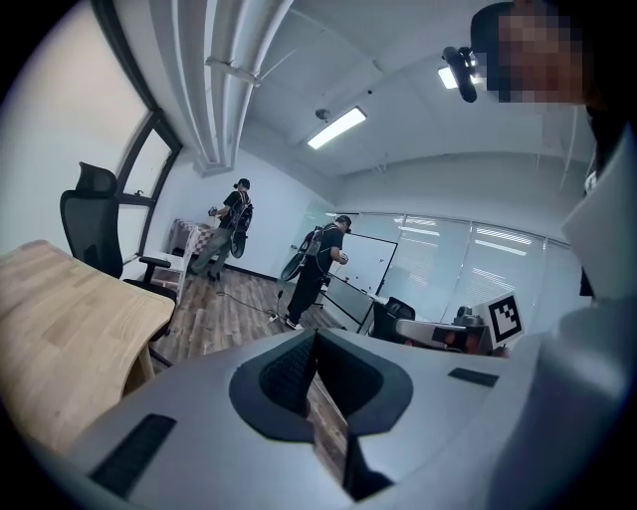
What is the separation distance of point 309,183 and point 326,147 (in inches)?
37.45

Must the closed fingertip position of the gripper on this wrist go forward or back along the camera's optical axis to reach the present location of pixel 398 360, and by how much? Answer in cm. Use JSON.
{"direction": "back", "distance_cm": 5.0}

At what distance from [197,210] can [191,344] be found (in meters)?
2.53

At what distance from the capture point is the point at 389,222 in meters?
2.55

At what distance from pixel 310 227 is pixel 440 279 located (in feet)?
9.66

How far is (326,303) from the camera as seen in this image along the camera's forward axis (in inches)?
123.14

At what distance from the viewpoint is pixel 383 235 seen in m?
2.59

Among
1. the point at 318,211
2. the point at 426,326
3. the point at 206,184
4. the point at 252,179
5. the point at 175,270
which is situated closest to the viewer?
the point at 426,326

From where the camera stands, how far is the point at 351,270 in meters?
2.52

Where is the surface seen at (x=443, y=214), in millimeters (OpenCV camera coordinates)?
(1909, -605, 1767)

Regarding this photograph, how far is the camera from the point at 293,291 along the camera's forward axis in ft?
11.33

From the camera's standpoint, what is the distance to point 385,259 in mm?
2074

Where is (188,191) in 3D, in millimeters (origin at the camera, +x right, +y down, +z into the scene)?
(-2296, -1175, 2159)

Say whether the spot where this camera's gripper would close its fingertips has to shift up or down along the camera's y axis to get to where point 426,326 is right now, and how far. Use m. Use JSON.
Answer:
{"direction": "down", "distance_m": 0.042}

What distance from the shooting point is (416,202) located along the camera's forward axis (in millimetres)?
2171

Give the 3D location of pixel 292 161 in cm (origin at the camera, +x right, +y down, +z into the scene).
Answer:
(-50.9, -220.9, 317.8)

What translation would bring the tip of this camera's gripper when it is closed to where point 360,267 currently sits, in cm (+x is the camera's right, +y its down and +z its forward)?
(76.1, 14.1, 227.8)

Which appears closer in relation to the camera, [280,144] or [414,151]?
[414,151]

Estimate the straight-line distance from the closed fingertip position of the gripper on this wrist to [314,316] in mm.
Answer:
2741

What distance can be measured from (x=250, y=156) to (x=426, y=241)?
365.4cm

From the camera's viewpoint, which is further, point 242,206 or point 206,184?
point 206,184

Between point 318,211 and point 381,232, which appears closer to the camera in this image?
point 381,232

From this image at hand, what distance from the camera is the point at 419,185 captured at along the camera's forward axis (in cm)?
216.9

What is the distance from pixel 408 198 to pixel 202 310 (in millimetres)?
3501

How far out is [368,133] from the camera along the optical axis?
6.983ft

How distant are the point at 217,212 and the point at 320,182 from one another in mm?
2611

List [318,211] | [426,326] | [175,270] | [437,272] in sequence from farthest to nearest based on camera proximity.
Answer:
[318,211]
[437,272]
[175,270]
[426,326]
